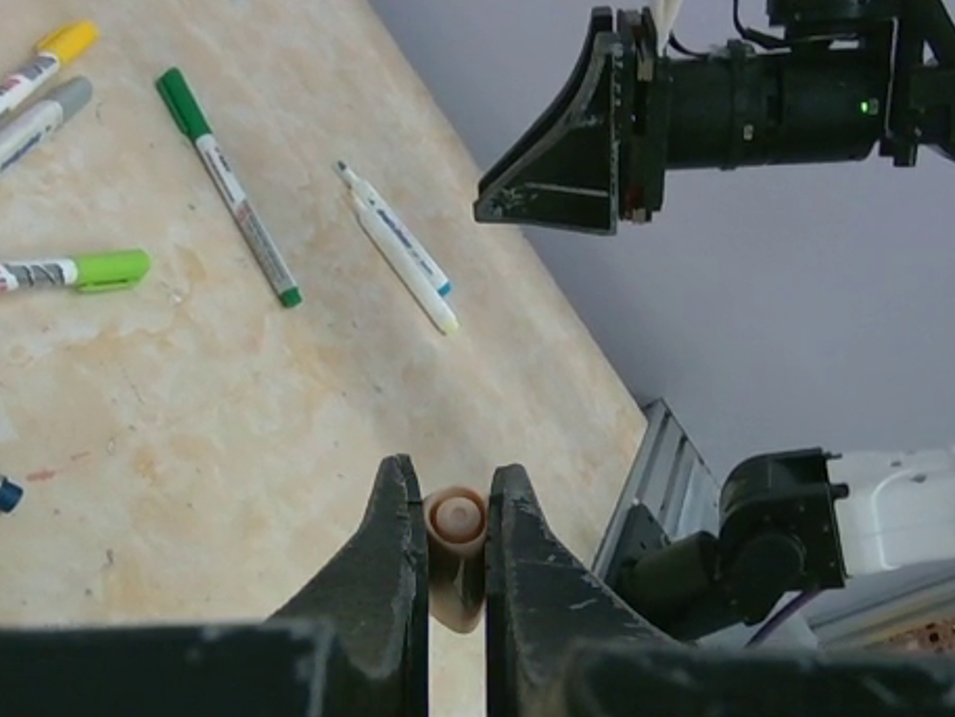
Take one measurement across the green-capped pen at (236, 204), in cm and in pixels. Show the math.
Actual size ≈ 13.8 cm
Opposite edges: (165, 74), (292, 305)
Size in the image = sqrt((292 - 165)^2 + (305 - 74)^2) = 264 px
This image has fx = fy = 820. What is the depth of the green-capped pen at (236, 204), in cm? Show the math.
Depth = focal length * actual size / size in the image = 820 * 13.8 / 264 = 42.9 cm
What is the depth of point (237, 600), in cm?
30.5
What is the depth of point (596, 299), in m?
0.816
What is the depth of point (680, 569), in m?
0.516
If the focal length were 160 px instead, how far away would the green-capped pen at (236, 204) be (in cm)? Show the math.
Depth = focal length * actual size / size in the image = 160 * 13.8 / 264 = 8.4 cm
